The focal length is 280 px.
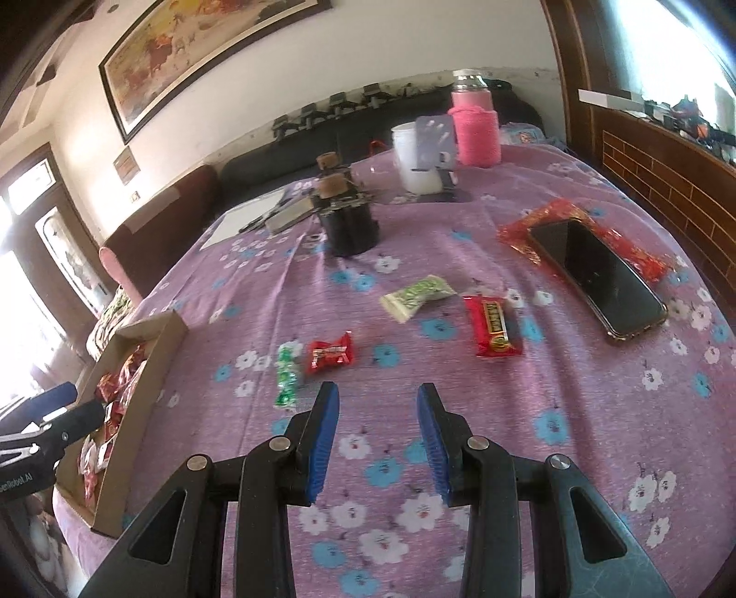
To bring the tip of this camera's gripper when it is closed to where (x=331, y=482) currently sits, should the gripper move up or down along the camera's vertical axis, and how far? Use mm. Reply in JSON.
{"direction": "down", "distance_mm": 67}

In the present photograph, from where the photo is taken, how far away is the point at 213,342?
286 millimetres

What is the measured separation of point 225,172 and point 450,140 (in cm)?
167.3

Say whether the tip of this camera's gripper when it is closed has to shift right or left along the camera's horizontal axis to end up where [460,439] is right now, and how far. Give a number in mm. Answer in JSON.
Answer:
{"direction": "right", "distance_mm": 26}

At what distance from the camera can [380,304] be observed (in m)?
0.252

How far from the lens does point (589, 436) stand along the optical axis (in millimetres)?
120

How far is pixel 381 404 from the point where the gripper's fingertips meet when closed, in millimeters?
60

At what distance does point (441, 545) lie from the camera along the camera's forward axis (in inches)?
4.34

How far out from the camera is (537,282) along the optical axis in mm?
214

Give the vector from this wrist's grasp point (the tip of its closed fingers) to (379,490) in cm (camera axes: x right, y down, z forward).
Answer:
(0.2, 6.5, 1.4)

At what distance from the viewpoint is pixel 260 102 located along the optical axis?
1.256 metres

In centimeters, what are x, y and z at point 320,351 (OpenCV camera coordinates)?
(-4.3, 2.8, 22.0)

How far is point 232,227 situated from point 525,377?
0.632 meters

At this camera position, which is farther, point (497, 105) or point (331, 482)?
point (497, 105)

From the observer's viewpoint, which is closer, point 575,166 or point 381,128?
point 575,166

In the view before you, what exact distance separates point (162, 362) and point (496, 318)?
0.356 metres

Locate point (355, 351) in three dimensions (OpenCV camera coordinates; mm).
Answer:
(-16, 28, 223)

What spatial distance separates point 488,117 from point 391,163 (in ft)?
0.614

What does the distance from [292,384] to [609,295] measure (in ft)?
0.862

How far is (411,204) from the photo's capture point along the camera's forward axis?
1.140 feet

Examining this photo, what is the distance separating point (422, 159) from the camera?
1.100 ft

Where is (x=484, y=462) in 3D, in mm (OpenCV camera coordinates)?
(31, 42, 69)

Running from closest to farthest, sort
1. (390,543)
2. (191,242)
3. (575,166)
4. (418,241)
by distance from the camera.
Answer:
(390,543)
(418,241)
(575,166)
(191,242)

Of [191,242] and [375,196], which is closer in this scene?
[375,196]

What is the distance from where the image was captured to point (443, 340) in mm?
207

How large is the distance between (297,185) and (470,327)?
57.2 cm

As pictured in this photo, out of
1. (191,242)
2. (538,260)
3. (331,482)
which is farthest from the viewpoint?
(191,242)
